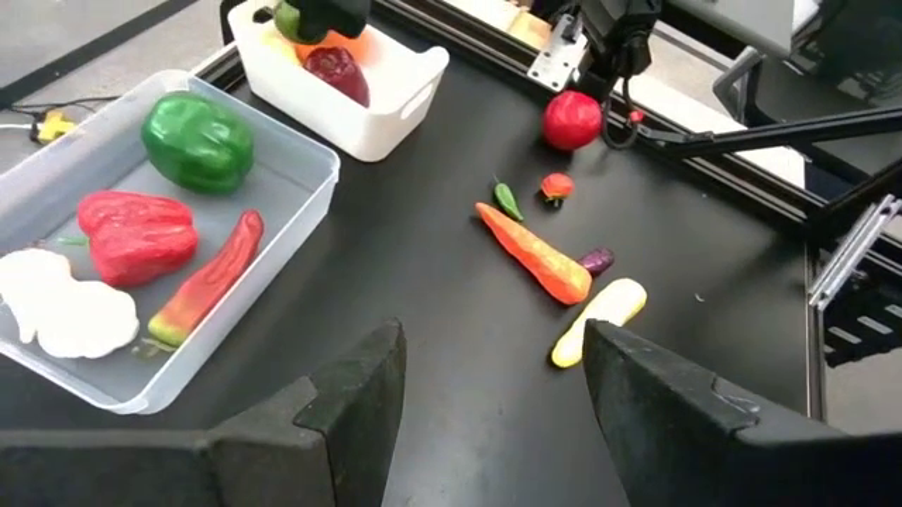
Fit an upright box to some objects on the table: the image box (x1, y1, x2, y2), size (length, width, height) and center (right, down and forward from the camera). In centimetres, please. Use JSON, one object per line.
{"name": "orange carrot", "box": [475, 203, 592, 304], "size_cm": [13.7, 3.2, 3.5], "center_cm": [7.9, 0.0, 46.7]}

